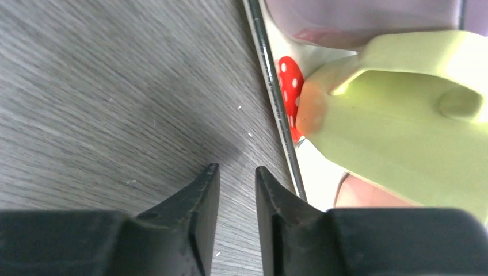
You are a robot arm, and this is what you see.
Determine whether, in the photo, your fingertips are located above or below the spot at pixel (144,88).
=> below
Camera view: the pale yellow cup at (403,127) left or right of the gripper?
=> right
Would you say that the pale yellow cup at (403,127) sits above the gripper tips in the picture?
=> yes
